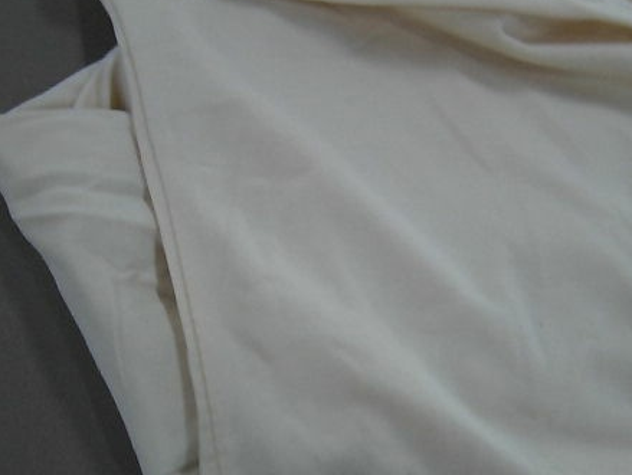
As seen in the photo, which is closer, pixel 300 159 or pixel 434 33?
pixel 300 159

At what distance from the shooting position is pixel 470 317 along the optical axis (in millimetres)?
207

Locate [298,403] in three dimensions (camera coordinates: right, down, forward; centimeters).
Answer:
(-0.5, 4.6, 18.1)

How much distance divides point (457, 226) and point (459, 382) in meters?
0.050

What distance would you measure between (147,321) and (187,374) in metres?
0.018

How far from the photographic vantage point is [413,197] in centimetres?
21.8

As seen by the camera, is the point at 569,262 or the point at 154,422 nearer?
the point at 154,422

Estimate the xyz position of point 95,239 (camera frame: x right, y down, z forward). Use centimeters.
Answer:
(-6.1, 0.1, 18.5)

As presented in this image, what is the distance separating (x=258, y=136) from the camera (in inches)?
8.13

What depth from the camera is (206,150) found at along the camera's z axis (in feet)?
0.663

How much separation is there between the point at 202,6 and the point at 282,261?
8.9cm

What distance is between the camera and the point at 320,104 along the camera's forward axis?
22.1cm

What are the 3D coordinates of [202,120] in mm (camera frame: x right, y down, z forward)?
(-34, -35, 204)

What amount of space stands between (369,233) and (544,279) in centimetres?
6.2

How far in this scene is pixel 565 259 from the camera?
0.224 m

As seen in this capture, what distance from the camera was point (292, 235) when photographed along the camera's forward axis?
0.201 meters

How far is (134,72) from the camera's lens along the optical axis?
205 mm

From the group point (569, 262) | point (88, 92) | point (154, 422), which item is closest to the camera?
point (154, 422)

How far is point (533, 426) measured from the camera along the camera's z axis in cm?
20.1

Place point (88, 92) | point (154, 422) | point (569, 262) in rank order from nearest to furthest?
1. point (154, 422)
2. point (88, 92)
3. point (569, 262)

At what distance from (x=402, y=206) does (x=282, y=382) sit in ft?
0.228

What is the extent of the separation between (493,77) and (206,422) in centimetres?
15.6
